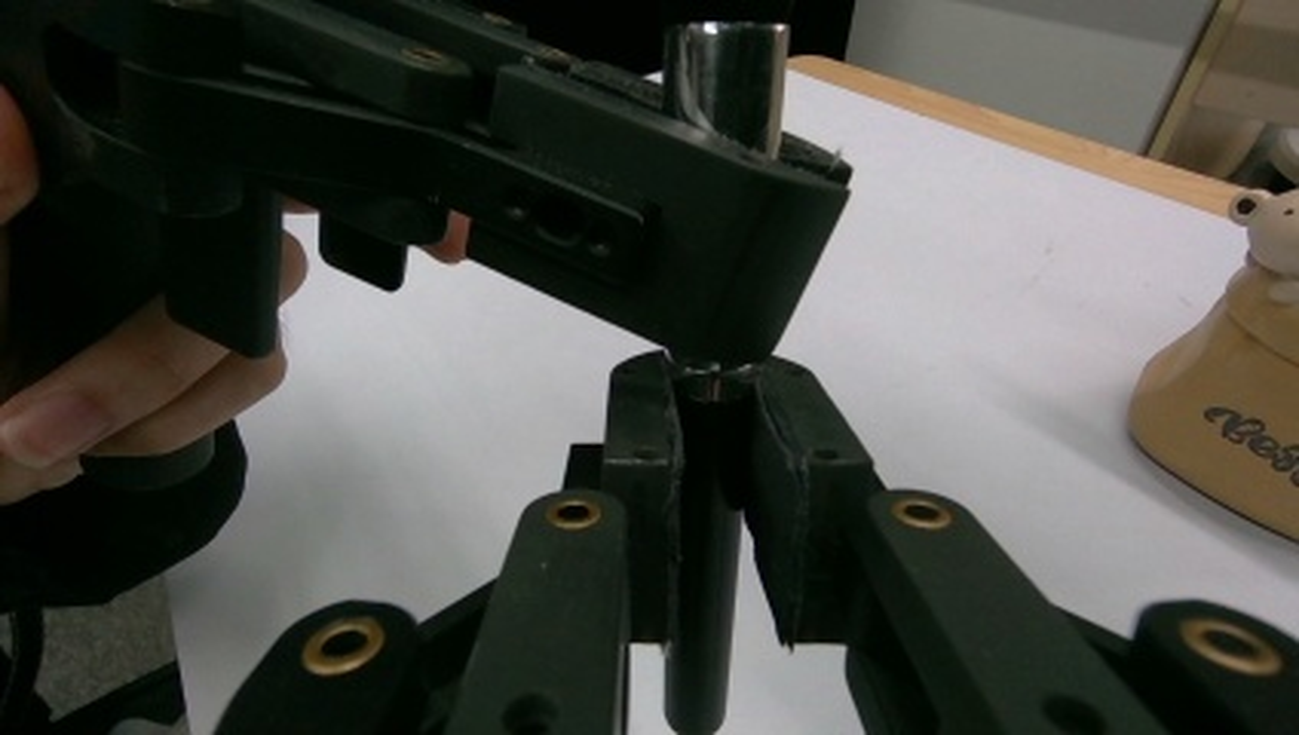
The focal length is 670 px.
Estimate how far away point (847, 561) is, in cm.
7.6
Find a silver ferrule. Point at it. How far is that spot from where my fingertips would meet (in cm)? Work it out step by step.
Where the fingertips would meet: pixel (700, 405), depth ~ 11.2 cm
Silver ferrule: pixel (724, 56), depth ~ 7.2 cm
Forward = object depth - fingertip depth = 7.2 - 11.2 = -4.0 cm
Right of the fingertips ~ -0.1 cm
Down from the fingertips ~ -4.0 cm
Total distance = sqrt(forward**2 + right**2 + down**2) = sqrt((-4.0)**2 + (-0.1)**2 + (-4.0)**2) = 5.7 cm
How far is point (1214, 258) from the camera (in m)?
0.328
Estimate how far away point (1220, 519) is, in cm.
21.8
